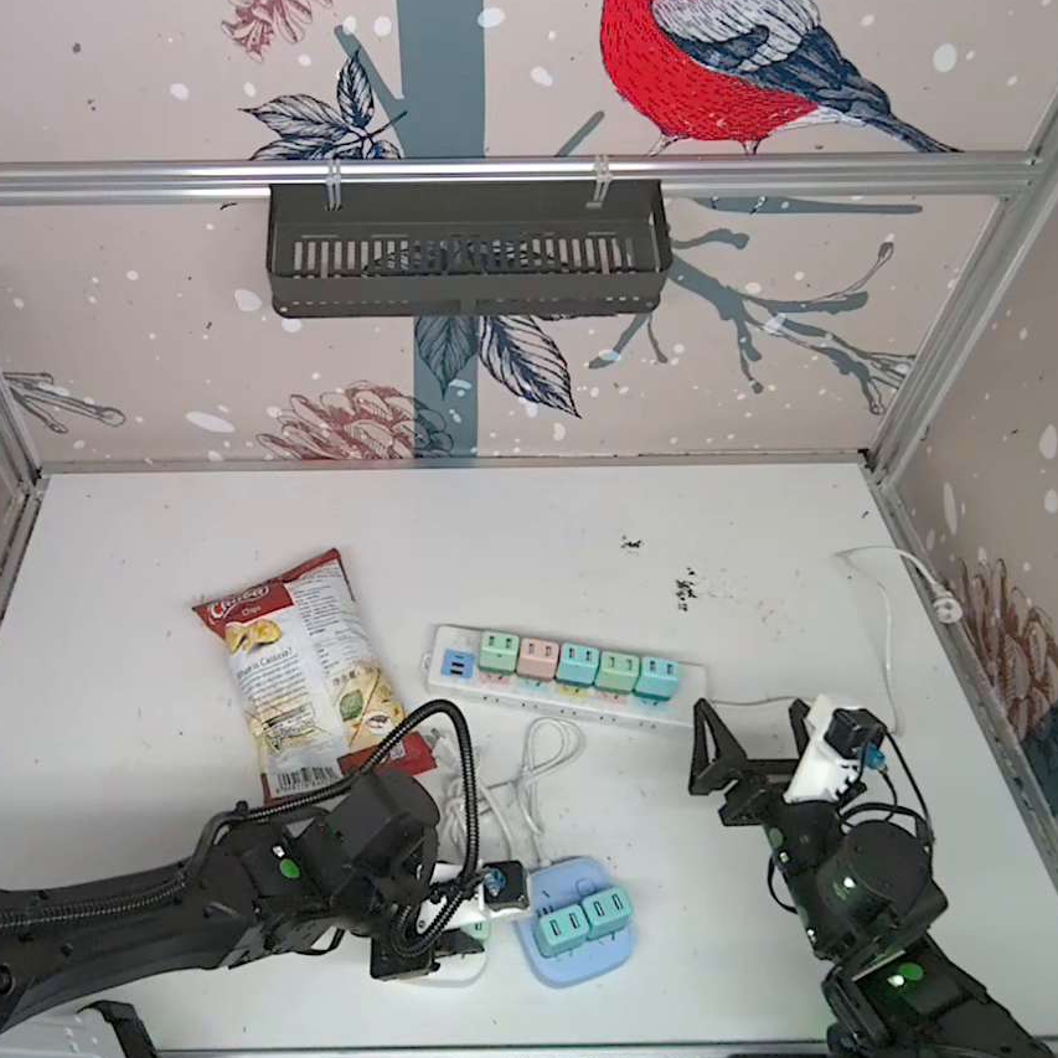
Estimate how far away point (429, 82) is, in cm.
90.9
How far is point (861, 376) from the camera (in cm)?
117.8
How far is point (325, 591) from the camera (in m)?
1.026
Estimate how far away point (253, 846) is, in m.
0.618
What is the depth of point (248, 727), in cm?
96.2
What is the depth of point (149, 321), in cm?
111.1
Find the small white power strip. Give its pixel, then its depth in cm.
(524, 541), 112.7 cm
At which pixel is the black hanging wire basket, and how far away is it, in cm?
(337, 249), 95.6 cm
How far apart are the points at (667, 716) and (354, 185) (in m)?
0.651
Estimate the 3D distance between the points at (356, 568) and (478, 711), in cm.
24.4
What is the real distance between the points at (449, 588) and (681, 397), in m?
0.416
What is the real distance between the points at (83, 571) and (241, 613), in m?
0.255
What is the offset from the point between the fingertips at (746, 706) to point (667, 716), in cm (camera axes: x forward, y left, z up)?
14.9, 2.7, -3.8
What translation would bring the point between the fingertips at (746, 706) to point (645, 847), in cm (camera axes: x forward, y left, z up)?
9.0, 6.6, -15.7
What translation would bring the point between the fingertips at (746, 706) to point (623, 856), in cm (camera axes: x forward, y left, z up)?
8.3, 9.0, -16.3
